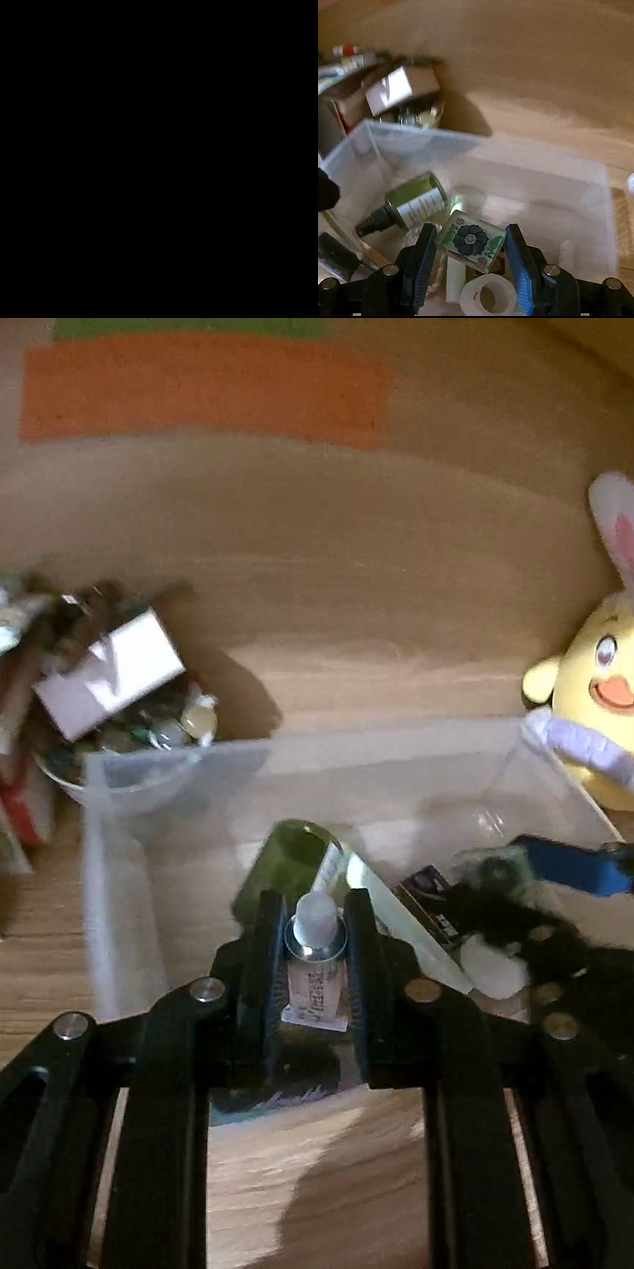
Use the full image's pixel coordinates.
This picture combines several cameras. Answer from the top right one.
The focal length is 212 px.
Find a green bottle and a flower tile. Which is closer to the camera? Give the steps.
Green bottle: pixel (412, 204), depth ≈ 18.2 cm
Flower tile: pixel (471, 240), depth ≈ 11.3 cm
Compare the depths: 11.3 < 18.2
Closer to the camera: flower tile
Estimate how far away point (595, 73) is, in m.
0.189
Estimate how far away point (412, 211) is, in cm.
18.4
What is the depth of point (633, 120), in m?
0.204
